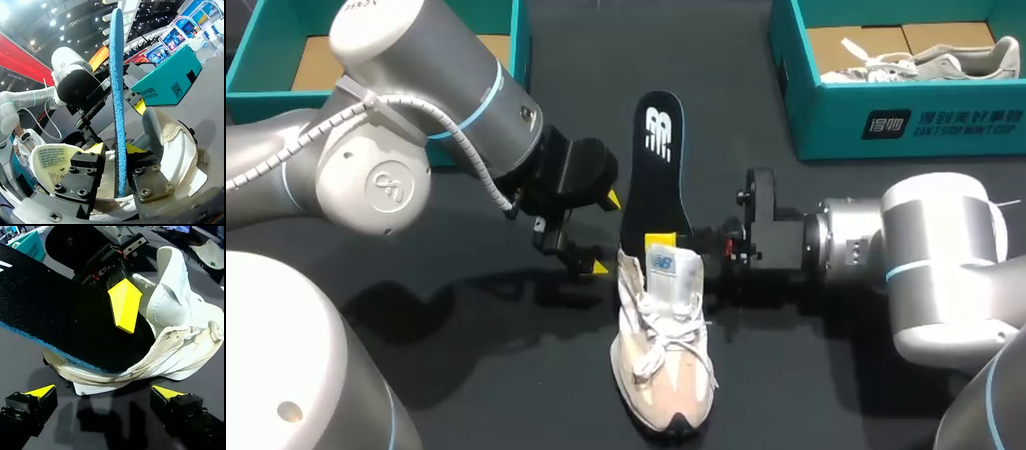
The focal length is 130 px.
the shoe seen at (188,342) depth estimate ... 0.134 metres
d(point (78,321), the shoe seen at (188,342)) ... 0.123 metres
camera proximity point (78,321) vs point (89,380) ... point (78,321)
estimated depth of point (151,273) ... 0.315 metres
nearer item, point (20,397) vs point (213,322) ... point (20,397)
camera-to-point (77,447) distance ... 0.137 metres
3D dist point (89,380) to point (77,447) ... 0.128 metres
